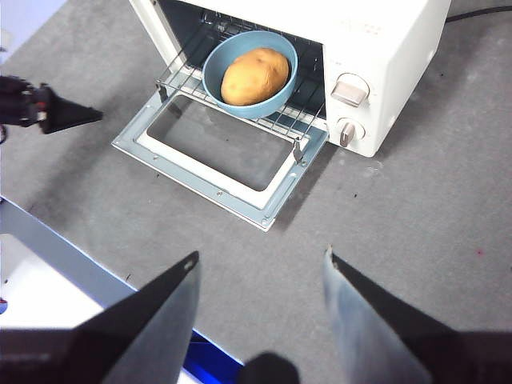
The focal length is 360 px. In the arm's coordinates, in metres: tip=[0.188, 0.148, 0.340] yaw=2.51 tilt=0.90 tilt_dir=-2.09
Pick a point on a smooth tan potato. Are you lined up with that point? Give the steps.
Smooth tan potato: at (255, 76)
Spot straight below the gripper: (300, 354)
Gap right in the image ≈ -0.033 m
Gap up in the image ≈ 0.288 m
Image right, in the arm's axes = (cos(yaw), sin(yaw)) = (cos(2.51), sin(2.51)) = (-0.807, 0.590)
Image up, in the arm's axes = (-sin(yaw), cos(yaw)) = (-0.590, -0.807)
Move = gap right · image right + gap up · image up = -0.033 · (-0.807, 0.590) + 0.288 · (-0.590, -0.807) = (-0.143, -0.252) m
New position = tip + move = (0.188, 0.148) + (-0.143, -0.252) = (0.045, -0.104) m
Distance to move = √((-0.143)² + (-0.252)²) = 0.290 m
Lined up (within 0.02 m)? 0.290 ≥ 0.02, so no
